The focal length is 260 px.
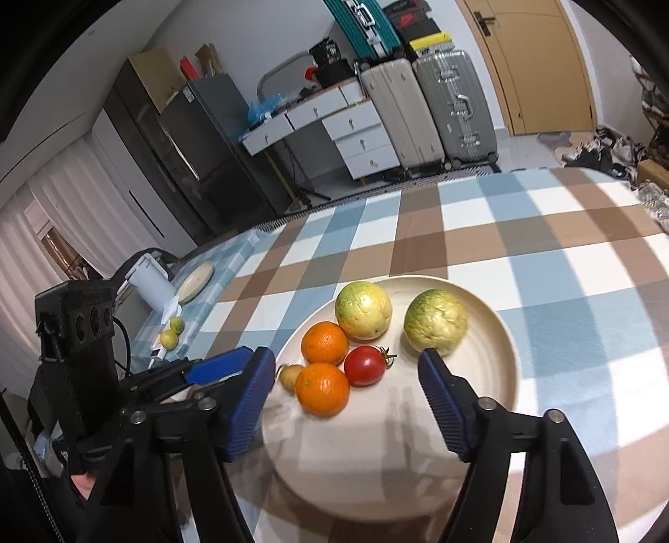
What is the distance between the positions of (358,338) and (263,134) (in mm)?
1805

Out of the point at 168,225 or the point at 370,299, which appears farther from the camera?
the point at 168,225

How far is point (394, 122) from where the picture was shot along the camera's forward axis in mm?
1297

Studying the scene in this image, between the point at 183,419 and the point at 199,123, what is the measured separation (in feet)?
7.283

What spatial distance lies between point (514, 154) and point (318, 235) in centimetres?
166.0

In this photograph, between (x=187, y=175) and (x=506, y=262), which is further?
(x=187, y=175)

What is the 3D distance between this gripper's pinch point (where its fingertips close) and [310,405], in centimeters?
7.2

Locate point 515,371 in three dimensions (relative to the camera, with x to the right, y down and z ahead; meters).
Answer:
(0.103, 0.050, 0.126)

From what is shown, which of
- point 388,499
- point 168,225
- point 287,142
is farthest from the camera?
point 168,225

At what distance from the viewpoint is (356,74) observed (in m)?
1.158

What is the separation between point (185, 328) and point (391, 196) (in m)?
0.654

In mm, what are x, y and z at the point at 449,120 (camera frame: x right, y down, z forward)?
(604, -989, 1176)

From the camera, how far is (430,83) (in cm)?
103.7

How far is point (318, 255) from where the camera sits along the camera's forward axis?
1.244 feet

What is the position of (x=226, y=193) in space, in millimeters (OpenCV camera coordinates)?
(-1053, -842, 1973)

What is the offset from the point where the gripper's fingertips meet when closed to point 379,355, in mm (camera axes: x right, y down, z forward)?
(23, 12, 55)

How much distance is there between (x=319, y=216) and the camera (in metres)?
0.487

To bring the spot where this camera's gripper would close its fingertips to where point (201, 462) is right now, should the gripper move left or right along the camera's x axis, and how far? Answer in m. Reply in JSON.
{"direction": "left", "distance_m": 0.039}

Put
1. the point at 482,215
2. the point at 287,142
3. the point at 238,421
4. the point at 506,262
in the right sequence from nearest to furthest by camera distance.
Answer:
the point at 238,421 → the point at 506,262 → the point at 482,215 → the point at 287,142

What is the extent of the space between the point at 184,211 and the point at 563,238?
3053mm

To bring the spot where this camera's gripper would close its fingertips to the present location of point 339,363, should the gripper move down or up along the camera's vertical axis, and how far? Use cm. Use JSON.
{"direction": "down", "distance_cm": 2.7}

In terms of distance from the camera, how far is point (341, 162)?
2011 millimetres

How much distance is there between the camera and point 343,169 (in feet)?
6.757

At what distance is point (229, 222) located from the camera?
89.16 inches

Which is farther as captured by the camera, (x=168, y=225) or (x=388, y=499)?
(x=168, y=225)

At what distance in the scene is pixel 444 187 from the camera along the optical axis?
364mm

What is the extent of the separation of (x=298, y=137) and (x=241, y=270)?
1923 mm
